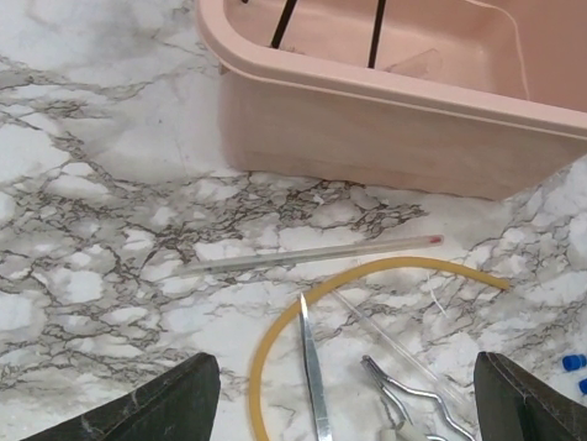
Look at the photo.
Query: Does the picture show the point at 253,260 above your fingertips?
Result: Yes.
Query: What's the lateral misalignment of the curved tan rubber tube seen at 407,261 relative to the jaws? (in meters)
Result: 0.034 m to the right.
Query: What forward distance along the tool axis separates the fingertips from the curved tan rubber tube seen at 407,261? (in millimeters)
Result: About 206 mm.
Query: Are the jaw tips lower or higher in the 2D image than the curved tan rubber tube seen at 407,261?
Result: Lower.
